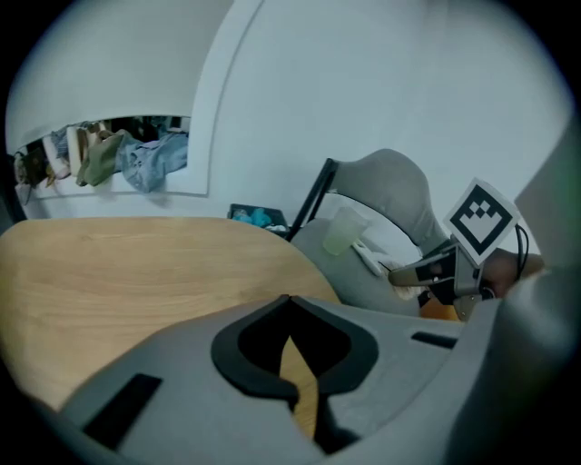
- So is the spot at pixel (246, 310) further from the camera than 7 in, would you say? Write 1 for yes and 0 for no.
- 0
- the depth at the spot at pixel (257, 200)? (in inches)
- Close to 29.2 in.
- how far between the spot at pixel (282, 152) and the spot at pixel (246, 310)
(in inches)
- 26.9 in or so.
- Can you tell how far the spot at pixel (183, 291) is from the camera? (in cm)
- The spot at pixel (183, 291) sits about 14.5 cm away.
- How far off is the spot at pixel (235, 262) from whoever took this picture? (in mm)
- It's roughly 210 mm from the lens.
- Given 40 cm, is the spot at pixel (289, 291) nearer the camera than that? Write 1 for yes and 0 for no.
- 1
